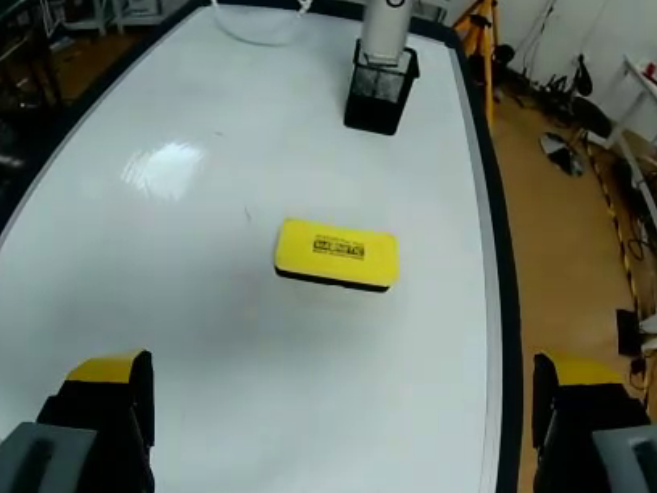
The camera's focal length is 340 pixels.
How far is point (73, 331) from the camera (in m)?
0.229
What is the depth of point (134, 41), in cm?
195.4
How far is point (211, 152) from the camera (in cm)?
38.1
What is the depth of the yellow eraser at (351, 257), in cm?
30.6
